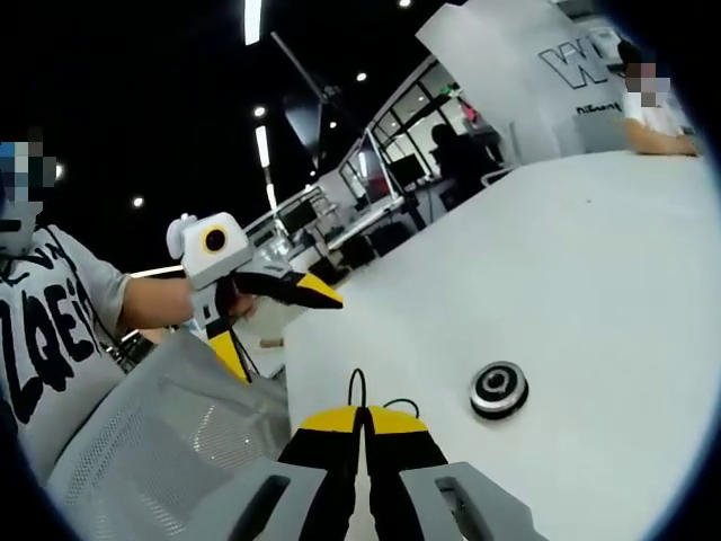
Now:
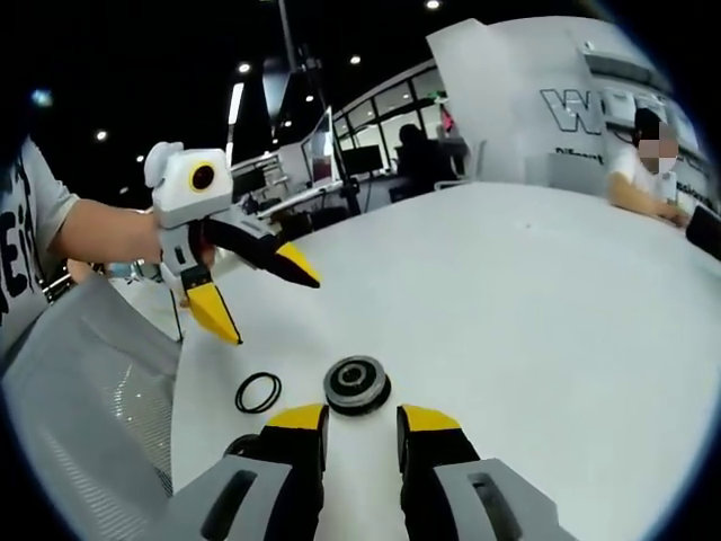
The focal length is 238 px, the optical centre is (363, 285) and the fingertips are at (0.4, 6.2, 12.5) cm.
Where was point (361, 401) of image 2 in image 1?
[509, 404]
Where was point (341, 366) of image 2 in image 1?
[485, 373]
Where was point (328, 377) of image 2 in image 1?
[473, 385]
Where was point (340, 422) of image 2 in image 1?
[486, 428]
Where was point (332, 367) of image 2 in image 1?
[476, 375]
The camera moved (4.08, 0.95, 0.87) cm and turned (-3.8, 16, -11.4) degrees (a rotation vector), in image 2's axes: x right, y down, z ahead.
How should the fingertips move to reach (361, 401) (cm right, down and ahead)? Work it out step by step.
Same point in image 1: (509, 404)
Lens distortion: too large to triangulate
Depth ≈ 13.2 cm
Right of the camera ≈ -0.1 cm
Down from the camera ≈ 7.0 cm
Offset = (right, down, depth) - fingertips = (-0.1, 7.0, 13.2) - (0.4, 6.2, 12.5) = (-0.5, 0.8, 0.7) cm
Between the fingers? maybe
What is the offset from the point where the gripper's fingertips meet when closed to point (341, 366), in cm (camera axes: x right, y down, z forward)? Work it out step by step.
Same point in image 1: (485, 373)
Lens distortion: too large to triangulate
Depth ≈ 15.6 cm
Right of the camera ≈ -1.5 cm
Down from the camera ≈ 5.6 cm
Offset = (right, down, depth) - fingertips = (-1.5, 5.6, 15.6) - (0.4, 6.2, 12.5) = (-1.9, -0.6, 3.1) cm
Between the fingers? no
